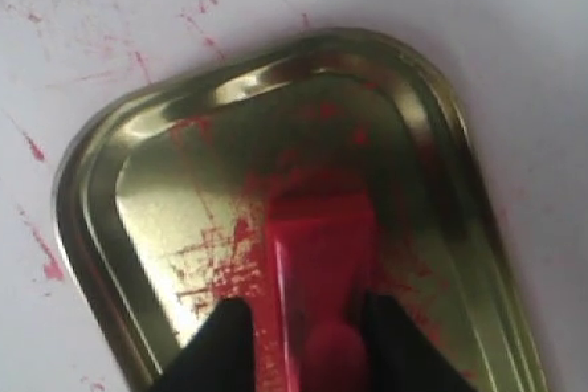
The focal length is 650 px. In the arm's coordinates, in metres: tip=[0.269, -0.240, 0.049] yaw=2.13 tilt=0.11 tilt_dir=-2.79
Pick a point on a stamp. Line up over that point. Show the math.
Stamp: pixel (319, 246)
Where the gripper would land: (305, 343)
Gap right in the image: about 0.003 m
Gap up in the image: about 0.016 m
Image right, in the arm's axes = (cos(yaw), sin(yaw)) = (cos(2.13), sin(2.13)) = (-0.531, 0.848)
Image up, in the arm's axes = (-sin(yaw), cos(yaw)) = (-0.848, -0.531)
Move = gap right * image right + gap up * image up = 0.003 * (-0.531, 0.848) + 0.016 * (-0.848, -0.531) = (-0.015, -0.006) m
New position = tip + move = (0.269, -0.240) + (-0.015, -0.006) = (0.254, -0.246) m
Length of the move = sqrt((-0.015)^2 + (-0.006)^2) = 0.016 m
Lined up to begin with (within 0.02 m)? 0.016 < 0.02, so yes
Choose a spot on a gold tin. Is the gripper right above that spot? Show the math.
Gold tin: pixel (88, 213)
Where the gripper would land: (305, 343)
Gap right in the image: about -0.045 m
Gap up in the image: about 0.016 m
Image right, in the arm's axes = (cos(yaw), sin(yaw)) = (cos(2.13), sin(2.13)) = (-0.531, 0.848)
Image up, in the arm's axes = (-sin(yaw), cos(yaw)) = (-0.848, -0.531)
Move = gap right * image right + gap up * image up = -0.045 * (-0.531, 0.848) + 0.016 * (-0.848, -0.531) = (0.010, -0.047) m
New position = tip + move = (0.269, -0.240) + (0.010, -0.047) = (0.279, -0.287) m
Length of the move = sqrt(0.010^2 + (-0.047)^2) = 0.048 m
Lined up (within 0.02 m)? 0.048 >= 0.02, so no
